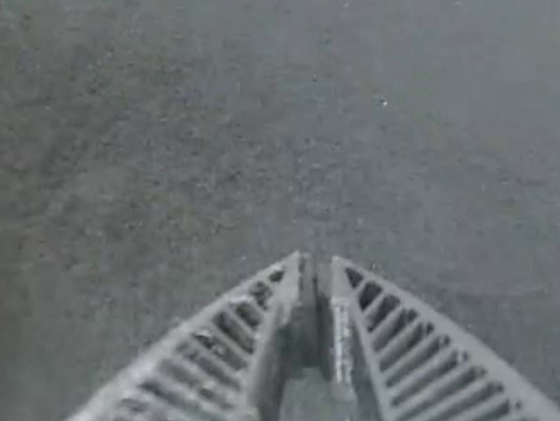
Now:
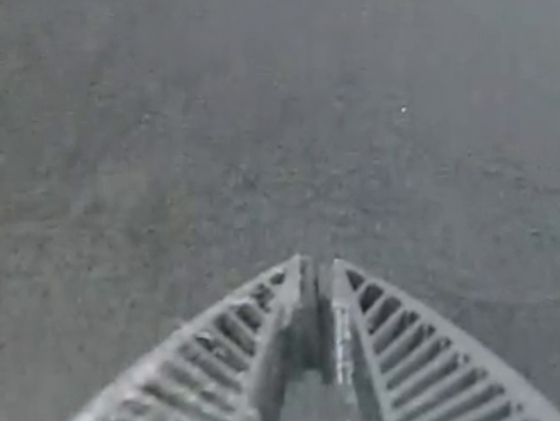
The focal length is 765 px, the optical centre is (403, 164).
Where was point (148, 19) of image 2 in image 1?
[127, 15]
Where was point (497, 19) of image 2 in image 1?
[479, 12]
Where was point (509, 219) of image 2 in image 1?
[492, 211]
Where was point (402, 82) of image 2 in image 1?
[384, 76]
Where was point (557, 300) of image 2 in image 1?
[540, 292]
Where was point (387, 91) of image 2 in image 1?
[369, 84]
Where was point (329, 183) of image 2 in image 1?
[311, 177]
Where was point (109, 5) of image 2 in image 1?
[87, 1]
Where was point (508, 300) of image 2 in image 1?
[491, 293]
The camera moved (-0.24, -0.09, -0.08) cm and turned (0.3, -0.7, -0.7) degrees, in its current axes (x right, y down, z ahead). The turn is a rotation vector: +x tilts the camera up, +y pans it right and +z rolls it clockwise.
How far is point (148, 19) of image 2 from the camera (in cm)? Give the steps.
Match in image 1: (127, 15)
Lens distortion: small
Without the rotation = (127, 15) rotated by (-0.3, 0.7, 0.7) degrees = (140, 16)
Parallax in x = 140 − 148 = -8 px, too small to triangulate
Estimated depth ≈ 25.1 cm
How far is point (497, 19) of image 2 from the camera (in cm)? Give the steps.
Match in image 1: (479, 12)
Lens distortion: small
Without the rotation = (479, 12) rotated by (-0.3, 0.7, 0.7) degrees = (490, 17)
Parallax in x = 490 − 497 = -7 px, too small to triangulate
Estimated depth ≈ 28.0 cm
